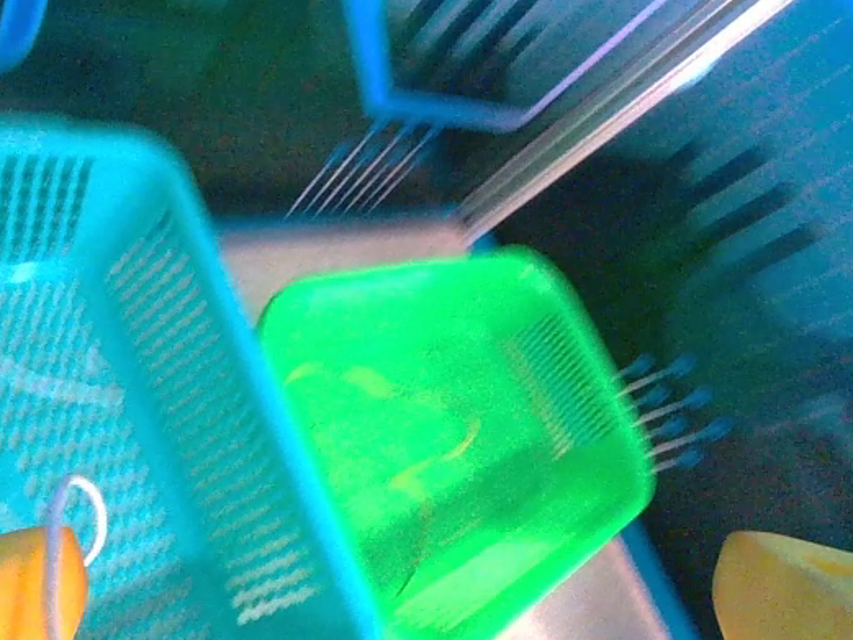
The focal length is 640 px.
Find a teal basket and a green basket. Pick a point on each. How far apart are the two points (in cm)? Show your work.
Teal basket: pixel (45, 241), depth ≈ 41.1 cm
Green basket: pixel (480, 449), depth ≈ 60.6 cm
Gap in the image plane ≈ 35.5 cm
Depth gap = 60.6 - 41.1 = 19.5 cm
Distance = sqrt(gap in the image plane^2 + depth gap^2) = sqrt(35.5^2 + 19.5^2) = 40.5 cm
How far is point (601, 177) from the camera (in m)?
0.70
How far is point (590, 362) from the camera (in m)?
0.63
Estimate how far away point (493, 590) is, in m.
0.45
